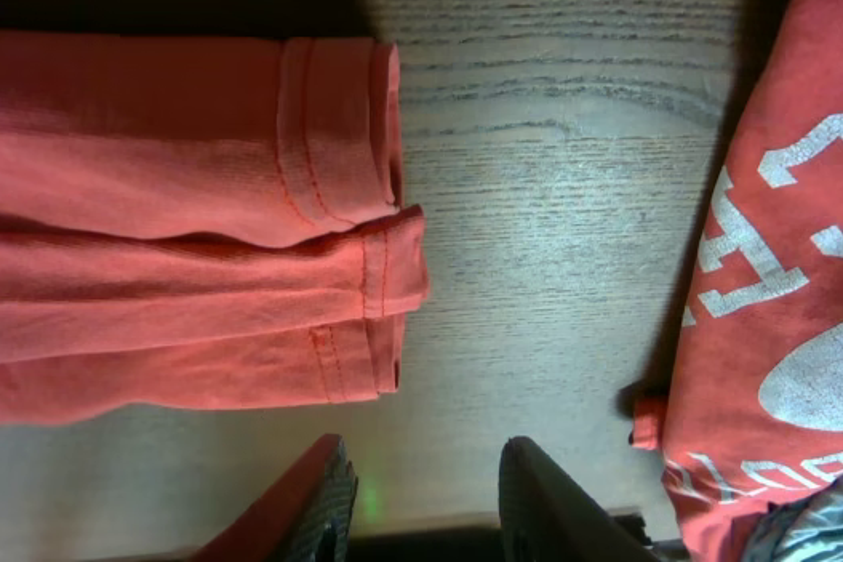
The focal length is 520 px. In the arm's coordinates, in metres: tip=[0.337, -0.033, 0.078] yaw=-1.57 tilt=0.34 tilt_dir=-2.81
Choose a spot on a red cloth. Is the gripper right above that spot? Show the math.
Red cloth: at (168, 260)
Where the gripper would land: (397, 250)
Error right in the picture ≈ -0.060 m
Error up in the picture ≈ 0.001 m
Picture right, in the arm's axes = (cos(yaw), sin(yaw)) = (cos(-1.57), sin(-1.57)) = (0.001, -1.000)
Picture up, in the arm's axes = (-sin(yaw), cos(yaw)) = (1.000, 0.001)
Move = error right · picture right + error up · picture up = -0.060 · (0.001, -1.000) + 0.001 · (1.000, 0.001) = (0.001, 0.060) m
Goal = tip + move = (0.337, -0.033) + (0.001, 0.060) = (0.338, 0.027) m
Length of the move = √(0.001² + 0.060²) = 0.060 m
Lined up (within 0.02 m)? 0.060 ≥ 0.02, so no
